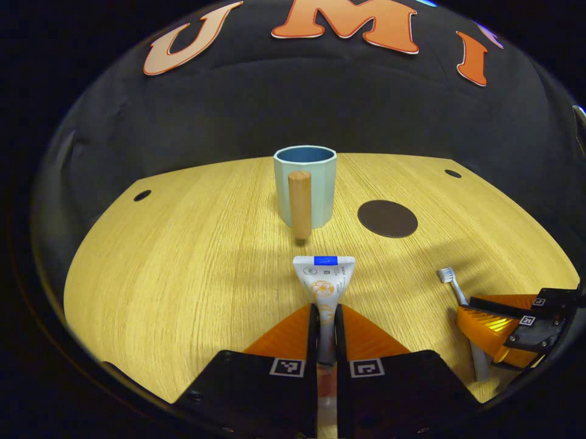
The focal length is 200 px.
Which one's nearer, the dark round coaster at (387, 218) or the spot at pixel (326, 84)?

The dark round coaster at (387, 218).

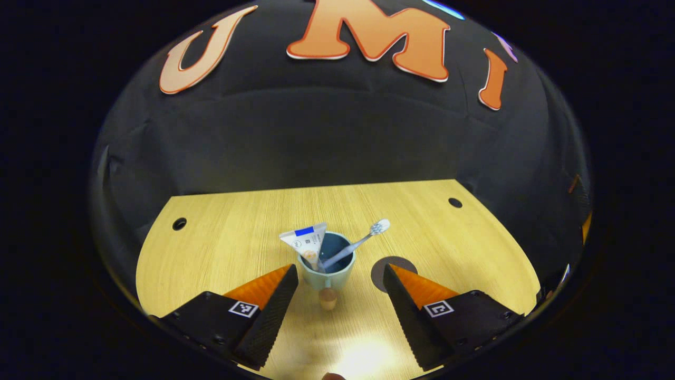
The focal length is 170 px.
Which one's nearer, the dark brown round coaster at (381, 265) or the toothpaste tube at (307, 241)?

The toothpaste tube.

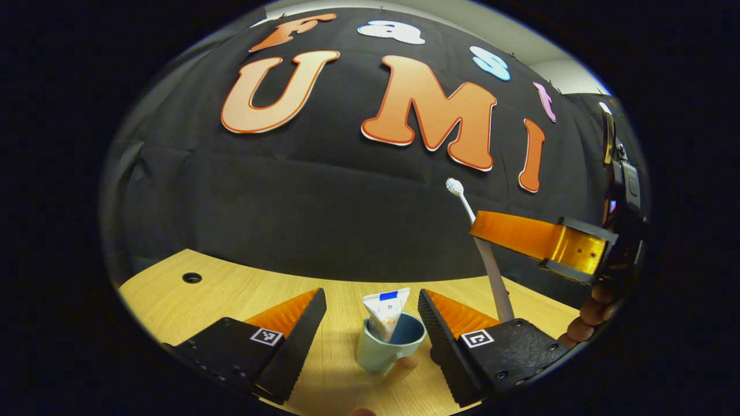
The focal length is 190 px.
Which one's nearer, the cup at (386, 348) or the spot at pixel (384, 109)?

The cup at (386, 348).

